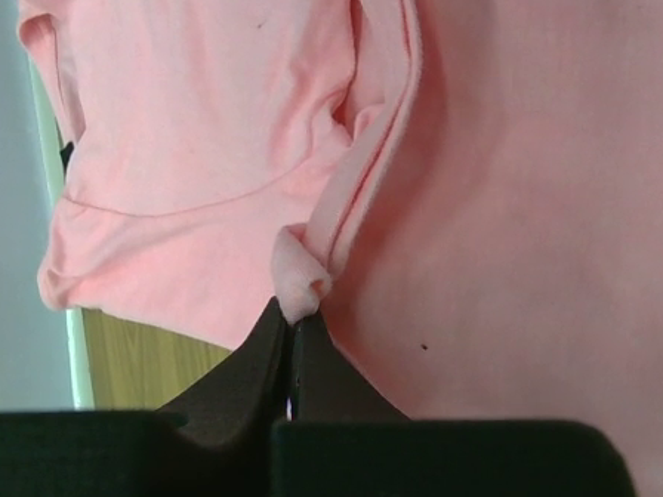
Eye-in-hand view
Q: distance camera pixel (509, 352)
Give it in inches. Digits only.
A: 7
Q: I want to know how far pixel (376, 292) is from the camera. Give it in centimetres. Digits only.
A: 19
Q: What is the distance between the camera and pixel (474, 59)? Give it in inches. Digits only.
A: 6
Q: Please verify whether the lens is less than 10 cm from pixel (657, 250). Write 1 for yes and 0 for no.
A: 0
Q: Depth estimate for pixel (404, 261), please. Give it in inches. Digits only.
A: 7
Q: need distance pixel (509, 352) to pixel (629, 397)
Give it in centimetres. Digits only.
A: 3
